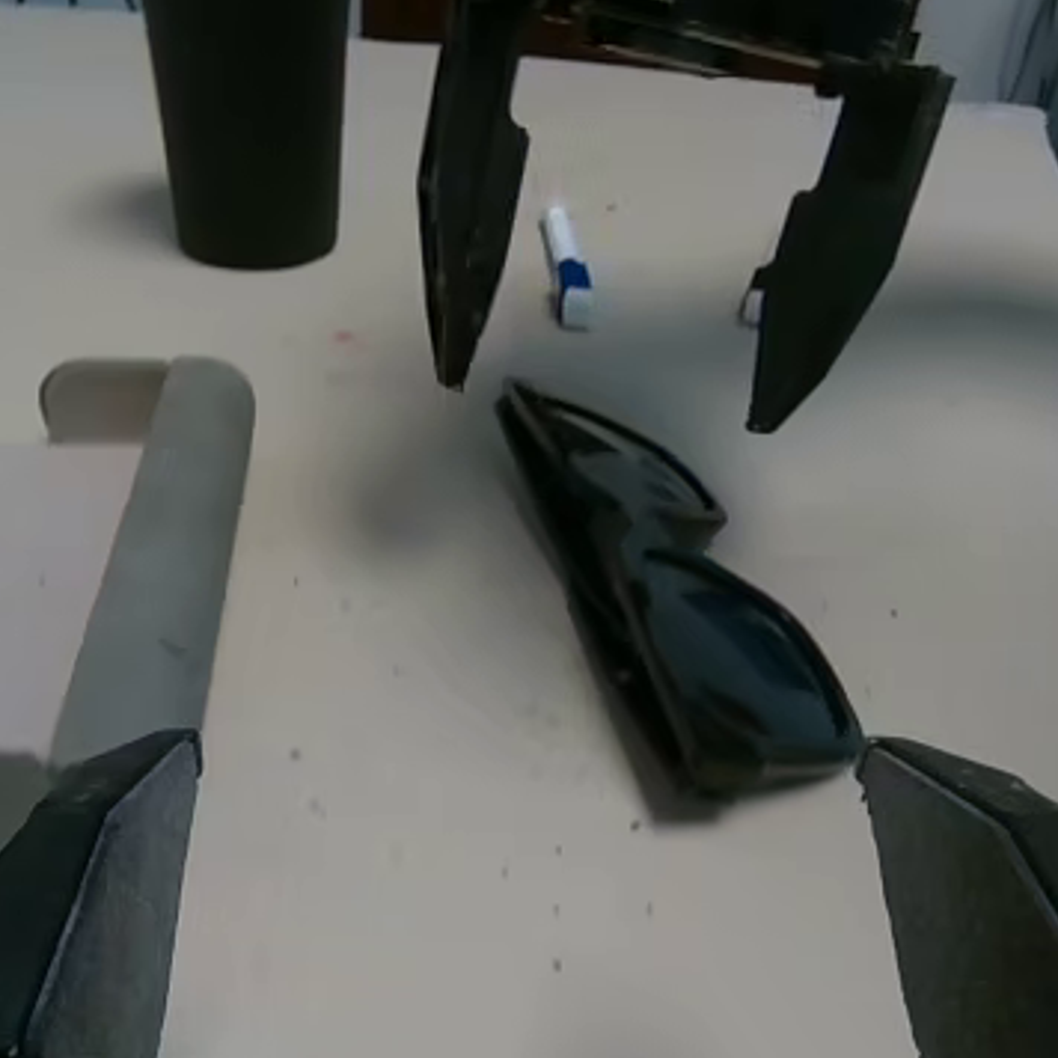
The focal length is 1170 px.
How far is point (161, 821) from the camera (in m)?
0.107
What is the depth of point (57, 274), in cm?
40.8
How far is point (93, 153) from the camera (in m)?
0.517
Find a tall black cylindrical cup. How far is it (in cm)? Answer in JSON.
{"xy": [248, 10], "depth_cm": 35.5}
